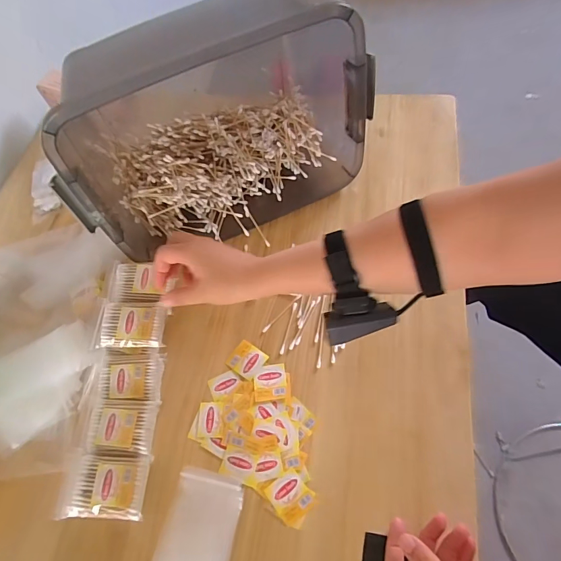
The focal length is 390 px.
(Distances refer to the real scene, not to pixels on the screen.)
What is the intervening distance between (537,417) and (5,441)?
1.01 m

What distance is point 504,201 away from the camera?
11.21 inches

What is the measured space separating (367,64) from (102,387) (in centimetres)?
50.5

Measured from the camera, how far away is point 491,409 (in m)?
0.92

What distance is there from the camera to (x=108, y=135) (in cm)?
58.7

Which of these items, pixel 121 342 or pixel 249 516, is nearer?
pixel 249 516

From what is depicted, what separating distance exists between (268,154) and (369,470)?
1.511 feet

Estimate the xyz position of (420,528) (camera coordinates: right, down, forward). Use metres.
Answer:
(0.140, 0.248, 0.392)

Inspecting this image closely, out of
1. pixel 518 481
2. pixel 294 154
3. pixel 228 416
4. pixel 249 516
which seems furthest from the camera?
pixel 518 481

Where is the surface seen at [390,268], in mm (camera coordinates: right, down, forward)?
(101, -11, 355)

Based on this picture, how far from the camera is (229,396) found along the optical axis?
1.538 ft

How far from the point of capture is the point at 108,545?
41.7 cm

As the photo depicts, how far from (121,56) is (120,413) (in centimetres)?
45.9

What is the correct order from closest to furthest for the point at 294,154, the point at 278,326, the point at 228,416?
the point at 228,416 < the point at 278,326 < the point at 294,154

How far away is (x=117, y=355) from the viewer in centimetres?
47.3

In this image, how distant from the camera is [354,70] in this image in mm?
457

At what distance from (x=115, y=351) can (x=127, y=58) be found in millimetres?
390

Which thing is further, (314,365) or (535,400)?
(535,400)

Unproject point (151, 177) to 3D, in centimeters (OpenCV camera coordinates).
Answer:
(-19.0, -15.1, 56.4)

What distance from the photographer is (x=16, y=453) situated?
1.506 feet

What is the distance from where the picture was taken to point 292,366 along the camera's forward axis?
1.569ft

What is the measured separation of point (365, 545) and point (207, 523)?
163 mm

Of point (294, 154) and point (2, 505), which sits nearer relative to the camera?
point (2, 505)
